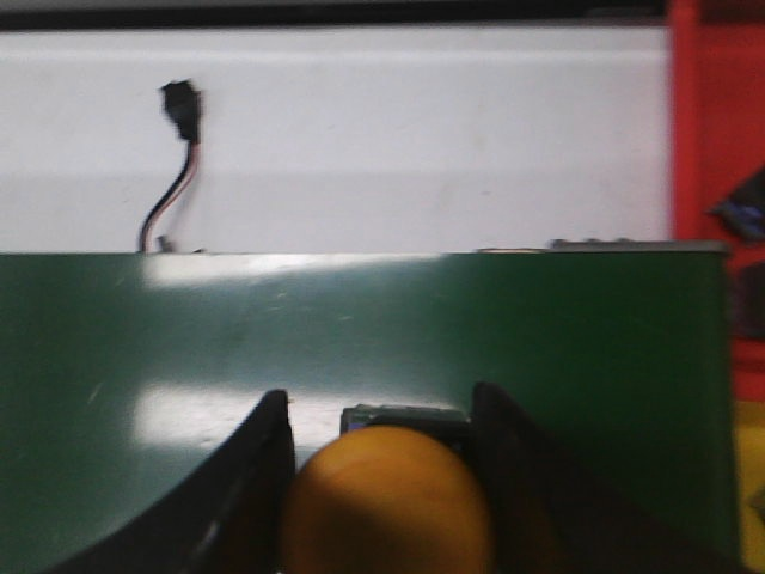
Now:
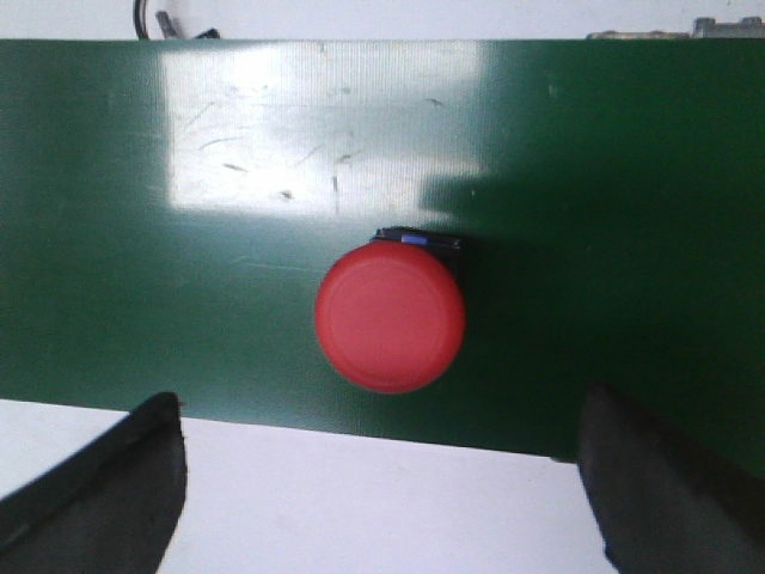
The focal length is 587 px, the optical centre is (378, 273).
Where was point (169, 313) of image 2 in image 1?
[133, 475]
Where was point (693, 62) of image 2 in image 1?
[552, 268]
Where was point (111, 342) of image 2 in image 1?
[76, 504]
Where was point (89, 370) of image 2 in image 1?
[51, 532]
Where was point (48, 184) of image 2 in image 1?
[47, 362]
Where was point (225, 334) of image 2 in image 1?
hidden
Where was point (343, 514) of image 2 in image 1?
out of view
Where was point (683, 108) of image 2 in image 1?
[549, 299]
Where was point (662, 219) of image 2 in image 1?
[545, 384]
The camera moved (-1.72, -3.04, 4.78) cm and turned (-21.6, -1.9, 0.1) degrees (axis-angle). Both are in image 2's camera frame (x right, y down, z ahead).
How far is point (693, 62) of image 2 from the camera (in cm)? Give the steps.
Match in image 1: (552, 268)
Lens distortion: small
Without the rotation = (552, 268) rotated by (21.6, 1.9, -0.1) degrees = (588, 33)
Parallax in x = 588 - 693 = -105 px
Pixels from centre = 588 - 378 = 210 px
Depth = (focal length · move right - pixels from centre · move ahead) / parallax = (587 · (-1.72) - 210 · 4.78) / (-105) = (-1009.64 - 1003.8) / (-105) = -2013.44 / (-105) = 19.2 cm
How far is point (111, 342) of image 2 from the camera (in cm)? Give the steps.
Match in image 1: (76, 504)
Lens distortion: small
Without the rotation = (76, 504) rotated by (21.6, 1.9, -0.1) degrees = (120, 271)
Parallax in y = 271 - 342 = -71 px
Pixels from centre = 271 - 273 = -2 px
Depth = (focal length · move down - pixels from centre · move ahead) / parallax = (587 · (-3.04) - (-2) · 4.78) / (-71) = (-1784.48 - (-9.56)) / (-71) = -1774.92 / (-71) = 25.0 cm
